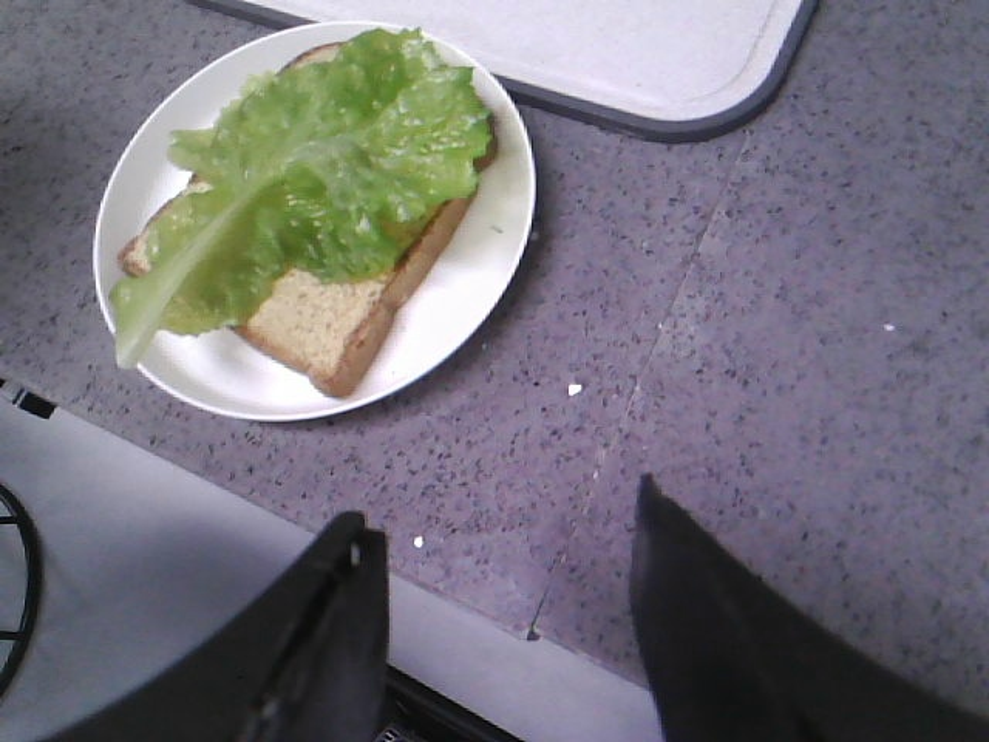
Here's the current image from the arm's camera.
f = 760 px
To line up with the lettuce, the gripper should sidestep left.
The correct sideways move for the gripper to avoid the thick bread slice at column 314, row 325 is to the right.
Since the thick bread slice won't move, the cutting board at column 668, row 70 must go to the left in the image to meet it.
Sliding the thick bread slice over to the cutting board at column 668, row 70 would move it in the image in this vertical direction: up.
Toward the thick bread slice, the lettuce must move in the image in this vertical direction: down.
